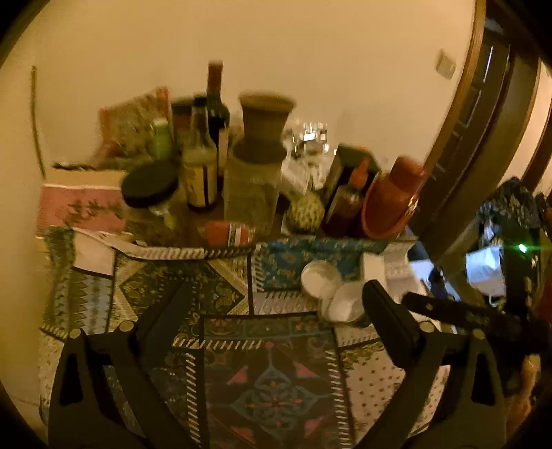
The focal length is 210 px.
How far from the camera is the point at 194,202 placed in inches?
15.30

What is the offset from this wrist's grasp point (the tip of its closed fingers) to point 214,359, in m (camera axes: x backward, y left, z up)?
(-0.100, 0.083, -0.148)

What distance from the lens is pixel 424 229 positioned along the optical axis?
4.686 feet

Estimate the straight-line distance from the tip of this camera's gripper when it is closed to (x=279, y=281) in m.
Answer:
0.215

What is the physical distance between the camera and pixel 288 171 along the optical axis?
1.428 ft

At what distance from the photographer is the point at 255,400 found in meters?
0.199

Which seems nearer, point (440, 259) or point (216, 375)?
point (216, 375)

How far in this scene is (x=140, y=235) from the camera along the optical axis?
27.6 centimetres

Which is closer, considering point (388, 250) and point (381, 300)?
point (381, 300)

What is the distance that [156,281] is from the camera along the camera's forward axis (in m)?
0.291

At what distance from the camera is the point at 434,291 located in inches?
43.41

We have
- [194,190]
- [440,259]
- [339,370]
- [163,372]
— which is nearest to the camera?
[163,372]

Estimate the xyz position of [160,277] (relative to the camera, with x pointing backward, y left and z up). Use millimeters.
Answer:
(-297, 187, -89)

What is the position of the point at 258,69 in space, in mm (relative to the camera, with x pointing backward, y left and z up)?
(-389, 42, 346)

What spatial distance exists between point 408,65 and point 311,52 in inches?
11.81

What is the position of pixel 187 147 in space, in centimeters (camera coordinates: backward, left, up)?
(-32.8, 15.4, 13.0)

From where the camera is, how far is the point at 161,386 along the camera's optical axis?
18.4cm

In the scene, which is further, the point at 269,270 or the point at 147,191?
the point at 269,270

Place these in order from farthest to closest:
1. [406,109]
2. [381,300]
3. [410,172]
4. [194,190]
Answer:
1. [406,109]
2. [194,190]
3. [410,172]
4. [381,300]

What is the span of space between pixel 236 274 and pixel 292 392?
8.03 inches

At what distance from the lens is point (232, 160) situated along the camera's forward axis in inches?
11.70

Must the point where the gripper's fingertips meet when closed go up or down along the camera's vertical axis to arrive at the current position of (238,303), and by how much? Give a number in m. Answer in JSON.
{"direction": "down", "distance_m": 0.087}

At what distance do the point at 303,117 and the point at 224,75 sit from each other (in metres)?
0.229

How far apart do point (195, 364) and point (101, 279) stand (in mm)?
197

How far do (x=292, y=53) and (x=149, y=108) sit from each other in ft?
1.183

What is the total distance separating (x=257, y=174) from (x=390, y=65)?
497 mm

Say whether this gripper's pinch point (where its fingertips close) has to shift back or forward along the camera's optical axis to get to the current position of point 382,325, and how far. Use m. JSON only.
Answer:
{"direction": "back", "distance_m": 0.048}
